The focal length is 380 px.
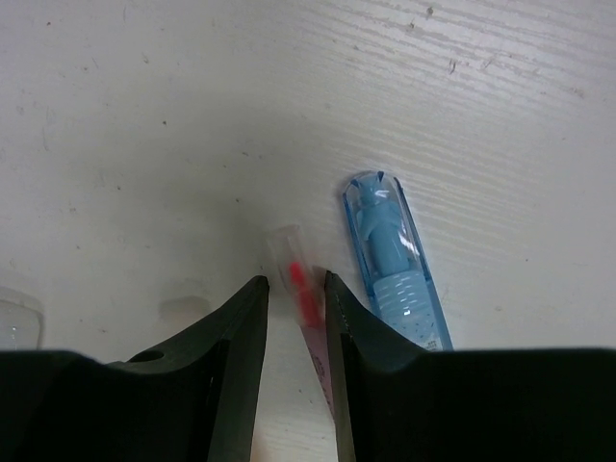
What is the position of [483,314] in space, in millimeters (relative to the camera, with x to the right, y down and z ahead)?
(71, 33, 155)

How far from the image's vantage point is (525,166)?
0.135 metres

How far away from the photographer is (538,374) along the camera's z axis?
0.032 meters

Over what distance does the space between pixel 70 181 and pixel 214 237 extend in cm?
5.7

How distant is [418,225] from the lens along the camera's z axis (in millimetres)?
144

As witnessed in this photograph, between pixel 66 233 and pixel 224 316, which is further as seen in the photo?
pixel 66 233

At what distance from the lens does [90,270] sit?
0.152 metres

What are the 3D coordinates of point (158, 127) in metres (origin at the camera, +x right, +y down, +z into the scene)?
(-0.054, -0.038, 0.134)

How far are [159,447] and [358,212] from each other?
0.315 ft

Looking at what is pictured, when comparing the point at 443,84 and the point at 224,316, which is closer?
the point at 224,316

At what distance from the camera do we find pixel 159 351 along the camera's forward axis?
0.077 metres

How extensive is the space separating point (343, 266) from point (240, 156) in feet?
0.186

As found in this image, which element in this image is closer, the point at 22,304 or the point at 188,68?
the point at 188,68

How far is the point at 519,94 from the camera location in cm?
12.8

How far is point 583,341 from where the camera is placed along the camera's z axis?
158 millimetres

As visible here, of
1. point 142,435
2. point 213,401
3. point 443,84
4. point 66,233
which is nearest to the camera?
point 142,435

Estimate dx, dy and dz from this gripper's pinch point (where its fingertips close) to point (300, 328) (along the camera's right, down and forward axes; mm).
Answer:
(1, 20, 9)

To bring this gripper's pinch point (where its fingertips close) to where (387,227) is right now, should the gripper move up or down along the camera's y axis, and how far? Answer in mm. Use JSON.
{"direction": "up", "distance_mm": 21}

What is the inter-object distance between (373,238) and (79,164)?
0.111 metres

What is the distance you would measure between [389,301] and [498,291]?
1.87 inches

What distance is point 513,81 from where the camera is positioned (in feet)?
0.415

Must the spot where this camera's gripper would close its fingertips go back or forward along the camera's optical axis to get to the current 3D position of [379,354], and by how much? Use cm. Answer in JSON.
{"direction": "back", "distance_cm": 7.6}

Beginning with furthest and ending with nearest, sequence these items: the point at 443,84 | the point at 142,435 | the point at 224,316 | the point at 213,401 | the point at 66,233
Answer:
the point at 66,233
the point at 443,84
the point at 224,316
the point at 213,401
the point at 142,435

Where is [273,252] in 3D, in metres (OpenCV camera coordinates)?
(-0.014, 0.007, 0.148)

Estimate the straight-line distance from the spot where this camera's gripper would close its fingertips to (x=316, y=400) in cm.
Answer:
6.1

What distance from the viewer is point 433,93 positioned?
0.421 ft

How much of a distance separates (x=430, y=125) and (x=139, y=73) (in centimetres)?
10.1
